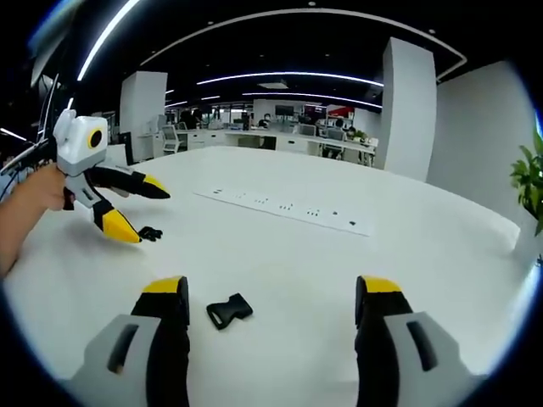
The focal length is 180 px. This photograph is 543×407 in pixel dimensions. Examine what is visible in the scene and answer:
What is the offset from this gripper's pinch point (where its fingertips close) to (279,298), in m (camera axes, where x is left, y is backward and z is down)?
(0.004, -0.003, 0.020)

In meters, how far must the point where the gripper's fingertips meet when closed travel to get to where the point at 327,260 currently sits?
0.069

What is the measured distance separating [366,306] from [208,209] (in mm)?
245

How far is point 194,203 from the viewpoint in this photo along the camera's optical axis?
0.277m

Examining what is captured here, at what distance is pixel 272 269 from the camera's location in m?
0.162

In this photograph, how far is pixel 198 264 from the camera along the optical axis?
0.513 feet

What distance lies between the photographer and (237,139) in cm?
266.6

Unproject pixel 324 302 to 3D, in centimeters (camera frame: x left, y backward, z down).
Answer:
(-4.4, -12.7, 8.0)

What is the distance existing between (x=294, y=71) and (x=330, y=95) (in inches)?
49.61

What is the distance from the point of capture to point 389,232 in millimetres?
228

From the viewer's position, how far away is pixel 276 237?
21.1 centimetres

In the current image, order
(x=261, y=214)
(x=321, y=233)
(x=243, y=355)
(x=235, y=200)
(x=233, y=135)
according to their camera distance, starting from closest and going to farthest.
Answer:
(x=243, y=355), (x=321, y=233), (x=261, y=214), (x=235, y=200), (x=233, y=135)

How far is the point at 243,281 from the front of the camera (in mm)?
145

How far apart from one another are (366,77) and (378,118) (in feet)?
4.560

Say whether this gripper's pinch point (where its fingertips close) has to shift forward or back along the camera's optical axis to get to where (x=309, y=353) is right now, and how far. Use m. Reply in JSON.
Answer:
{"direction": "back", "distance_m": 0.042}

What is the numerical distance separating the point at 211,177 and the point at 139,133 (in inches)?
172.66

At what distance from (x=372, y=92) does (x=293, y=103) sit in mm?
2385

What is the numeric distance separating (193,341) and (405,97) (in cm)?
261.4

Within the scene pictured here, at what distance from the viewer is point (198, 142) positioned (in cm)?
259.7

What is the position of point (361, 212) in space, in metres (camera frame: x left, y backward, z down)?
(-0.161, -0.289, 0.014)

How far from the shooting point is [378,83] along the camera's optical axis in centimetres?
298.1

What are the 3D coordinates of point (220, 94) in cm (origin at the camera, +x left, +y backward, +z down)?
(151.1, -452.8, -330.2)

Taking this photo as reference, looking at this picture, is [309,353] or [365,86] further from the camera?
[365,86]

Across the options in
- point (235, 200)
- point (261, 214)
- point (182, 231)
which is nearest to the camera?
point (182, 231)

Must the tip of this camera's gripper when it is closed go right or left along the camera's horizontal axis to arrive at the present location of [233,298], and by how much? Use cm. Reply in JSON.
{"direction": "left", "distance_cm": 3.9}

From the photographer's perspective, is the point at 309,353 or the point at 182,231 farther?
the point at 182,231

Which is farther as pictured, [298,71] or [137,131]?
[298,71]
